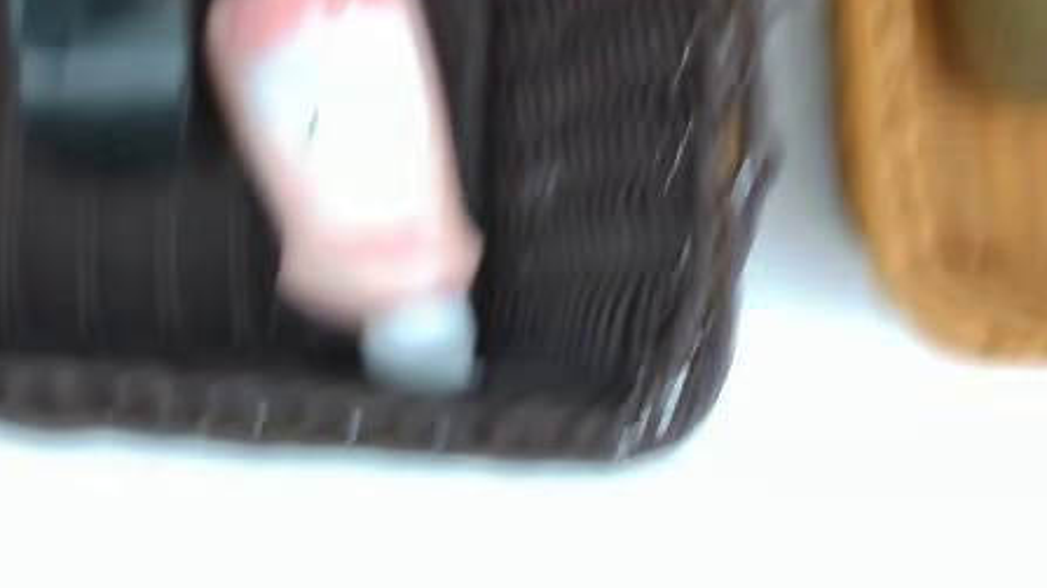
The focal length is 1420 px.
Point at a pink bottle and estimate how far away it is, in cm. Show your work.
Pixel: (340, 134)
Edges: (261, 197), (454, 149)
Size in the image = sqrt((454 - 261)^2 + (197 - 149)^2) = 199 px
True size ≈ 5.0 cm
Depth = focal length * true size / size in the image = 1420 * 5.0 / 199 = 35.7 cm
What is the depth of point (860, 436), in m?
0.413
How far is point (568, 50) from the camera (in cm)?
36.9
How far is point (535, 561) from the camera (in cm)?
39.9
